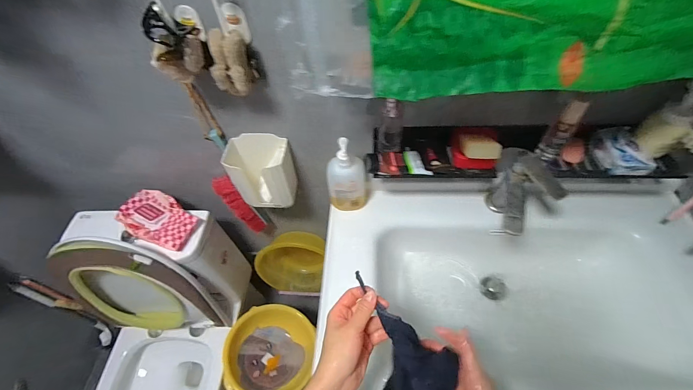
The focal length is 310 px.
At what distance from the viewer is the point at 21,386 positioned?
3.354 ft

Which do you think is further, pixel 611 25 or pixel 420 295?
pixel 420 295

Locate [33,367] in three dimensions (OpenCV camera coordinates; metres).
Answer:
(-1.070, 0.591, 1.051)

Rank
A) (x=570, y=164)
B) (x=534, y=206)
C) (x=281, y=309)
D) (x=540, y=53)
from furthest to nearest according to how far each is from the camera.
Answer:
(x=281, y=309)
(x=534, y=206)
(x=570, y=164)
(x=540, y=53)

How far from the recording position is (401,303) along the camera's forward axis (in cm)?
72.8

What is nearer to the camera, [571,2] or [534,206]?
[571,2]

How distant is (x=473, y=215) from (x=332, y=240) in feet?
1.170

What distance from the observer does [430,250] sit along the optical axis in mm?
804

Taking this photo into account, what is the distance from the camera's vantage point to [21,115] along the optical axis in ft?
2.584

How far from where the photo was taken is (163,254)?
75.0 centimetres

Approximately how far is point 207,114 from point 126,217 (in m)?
0.373

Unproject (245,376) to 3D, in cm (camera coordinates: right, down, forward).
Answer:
(-32.3, 58.4, 98.7)

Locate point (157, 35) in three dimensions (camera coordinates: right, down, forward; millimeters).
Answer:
(-270, -229, 440)

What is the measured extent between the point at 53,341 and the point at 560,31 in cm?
165.6

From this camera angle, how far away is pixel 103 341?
1249mm

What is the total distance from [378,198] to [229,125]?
15.07 inches

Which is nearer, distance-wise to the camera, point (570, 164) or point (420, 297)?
point (570, 164)

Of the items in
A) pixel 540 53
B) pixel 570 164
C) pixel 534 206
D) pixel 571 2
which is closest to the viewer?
pixel 571 2

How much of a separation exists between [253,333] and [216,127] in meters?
0.761

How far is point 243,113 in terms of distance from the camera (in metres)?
0.659

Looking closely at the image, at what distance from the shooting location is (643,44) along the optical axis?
340 mm

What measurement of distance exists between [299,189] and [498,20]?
0.607 metres

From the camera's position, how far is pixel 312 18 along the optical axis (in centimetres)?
33.4
